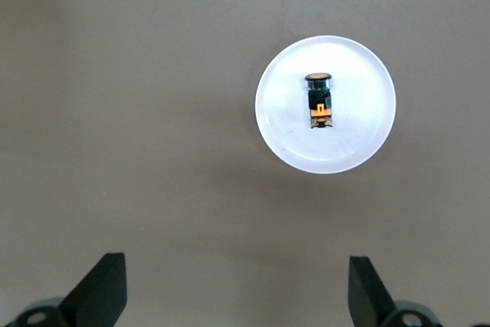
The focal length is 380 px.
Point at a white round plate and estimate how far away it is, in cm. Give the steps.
Pixel: (363, 90)
Opposite edges: (276, 154), (375, 55)
Span in the image = √((375 - 276)² + (154 - 55)²) = 140 px
Actual span ≈ 18.5 cm
Depth = focal length · actual span / span in the image = 380 · 18.5 / 140 = 50.2 cm
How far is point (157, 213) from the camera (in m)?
0.574
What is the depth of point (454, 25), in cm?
48.6
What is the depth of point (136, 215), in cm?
57.8
